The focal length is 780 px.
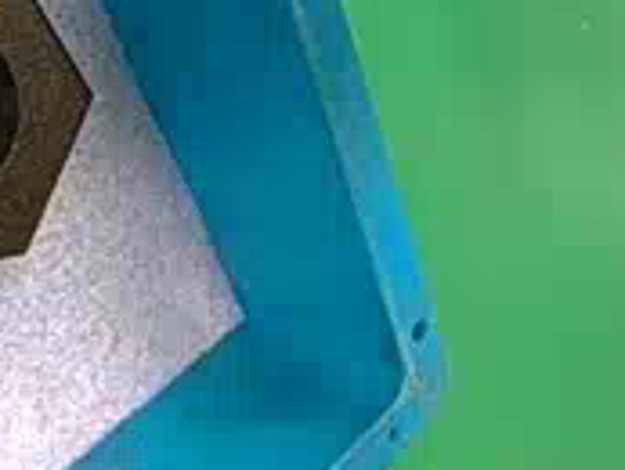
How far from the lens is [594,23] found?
50.9cm

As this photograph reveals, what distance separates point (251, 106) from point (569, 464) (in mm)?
439

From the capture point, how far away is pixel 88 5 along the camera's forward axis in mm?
258

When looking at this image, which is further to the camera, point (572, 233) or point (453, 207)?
point (572, 233)

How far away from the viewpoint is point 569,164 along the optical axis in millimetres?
515

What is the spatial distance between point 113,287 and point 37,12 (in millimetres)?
111

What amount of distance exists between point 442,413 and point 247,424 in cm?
21.5

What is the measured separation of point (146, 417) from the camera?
0.973ft

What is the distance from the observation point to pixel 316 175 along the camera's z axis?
0.245m

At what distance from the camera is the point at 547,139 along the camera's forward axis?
0.494 meters

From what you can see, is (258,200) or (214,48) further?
(258,200)

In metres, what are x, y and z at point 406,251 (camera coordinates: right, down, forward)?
(0.030, 0.005, 0.263)

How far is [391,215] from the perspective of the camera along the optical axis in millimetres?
256

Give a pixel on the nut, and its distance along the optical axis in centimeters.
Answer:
[45, 95], 21.5 centimeters

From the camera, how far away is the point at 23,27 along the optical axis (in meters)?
0.207

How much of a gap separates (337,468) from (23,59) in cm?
16.0

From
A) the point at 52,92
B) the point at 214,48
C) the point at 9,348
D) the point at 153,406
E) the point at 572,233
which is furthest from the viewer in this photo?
the point at 572,233

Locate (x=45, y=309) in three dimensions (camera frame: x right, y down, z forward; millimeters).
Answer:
(-94, 26, 267)
